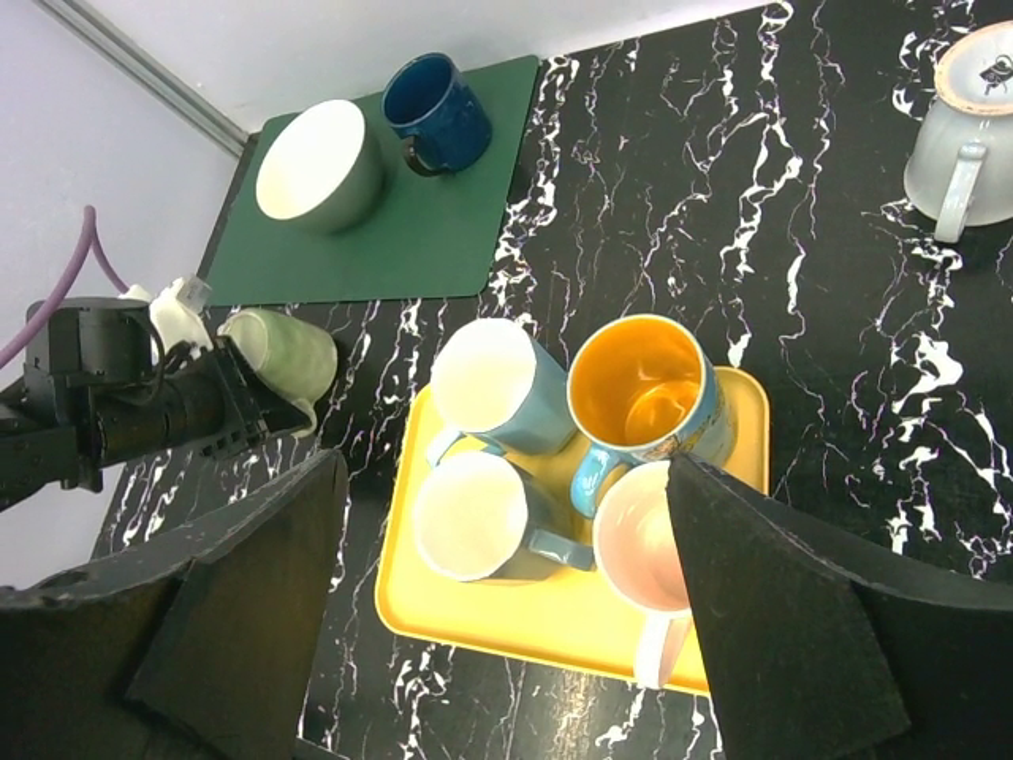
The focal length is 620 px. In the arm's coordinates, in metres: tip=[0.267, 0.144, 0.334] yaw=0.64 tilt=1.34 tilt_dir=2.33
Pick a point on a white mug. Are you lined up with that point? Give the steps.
White mug: pixel (958, 174)
Going straight down, the gripper lands at: (738, 598)
Offset right in the image ≈ 0.179 m
Offset up in the image ≈ 0.230 m
Image right, in the arm's axes = (cos(yaw), sin(yaw)) = (cos(0.64), sin(0.64)) = (0.802, 0.597)
Image up, in the arm's axes = (-sin(yaw), cos(yaw)) = (-0.597, 0.802)
Move = offset right × image right + offset up × image up = 0.179 × (0.802, 0.597) + 0.230 × (-0.597, 0.802) = (0.006, 0.291) m
Goal = tip + move = (0.267, 0.144) + (0.006, 0.291) = (0.273, 0.435) m
Length of the move = √(0.006² + 0.291²) = 0.291 m
Lined up (within 0.02 m)? 0.291 ≥ 0.02, so no
